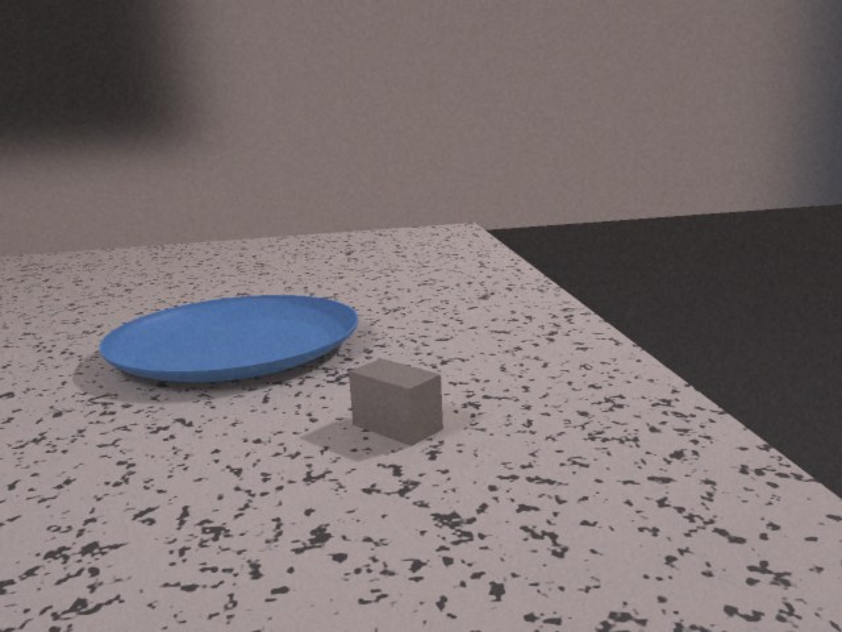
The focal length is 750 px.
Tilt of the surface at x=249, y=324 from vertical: 88 degrees
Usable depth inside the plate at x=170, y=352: 19 mm
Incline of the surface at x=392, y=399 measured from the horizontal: 90 degrees
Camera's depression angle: 16 degrees
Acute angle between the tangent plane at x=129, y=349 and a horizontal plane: 26 degrees
